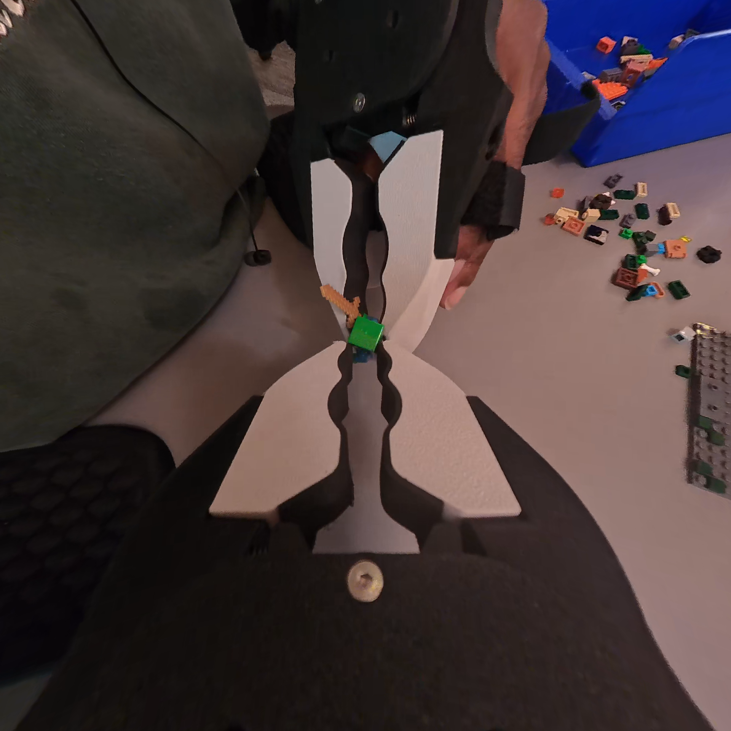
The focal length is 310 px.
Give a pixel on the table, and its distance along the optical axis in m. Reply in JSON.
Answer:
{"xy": [534, 395], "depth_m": 0.225}

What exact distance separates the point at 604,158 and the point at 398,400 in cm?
37.1

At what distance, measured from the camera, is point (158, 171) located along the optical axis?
0.185 m

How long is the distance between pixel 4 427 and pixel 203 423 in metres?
0.096

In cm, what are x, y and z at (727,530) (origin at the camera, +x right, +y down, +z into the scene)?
(22.7, 10.4, 19.2)

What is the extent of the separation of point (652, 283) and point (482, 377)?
0.563ft

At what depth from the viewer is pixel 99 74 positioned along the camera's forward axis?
15.5cm

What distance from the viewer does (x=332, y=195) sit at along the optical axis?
136 mm

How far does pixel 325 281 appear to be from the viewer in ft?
0.499

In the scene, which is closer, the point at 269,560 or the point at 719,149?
the point at 269,560

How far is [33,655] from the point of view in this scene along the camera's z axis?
0.514 ft

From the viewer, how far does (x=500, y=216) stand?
0.121 metres

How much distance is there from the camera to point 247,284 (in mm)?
260

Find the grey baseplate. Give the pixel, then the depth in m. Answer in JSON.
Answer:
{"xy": [710, 415], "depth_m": 0.212}

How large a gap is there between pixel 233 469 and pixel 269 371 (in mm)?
167

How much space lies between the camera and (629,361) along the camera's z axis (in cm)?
23.4

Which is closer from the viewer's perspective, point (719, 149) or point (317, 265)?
point (317, 265)

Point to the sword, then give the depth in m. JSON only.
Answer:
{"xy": [340, 302], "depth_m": 0.141}

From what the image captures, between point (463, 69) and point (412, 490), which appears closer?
point (412, 490)

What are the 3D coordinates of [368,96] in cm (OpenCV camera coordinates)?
(0.1, -9.7, 11.1)
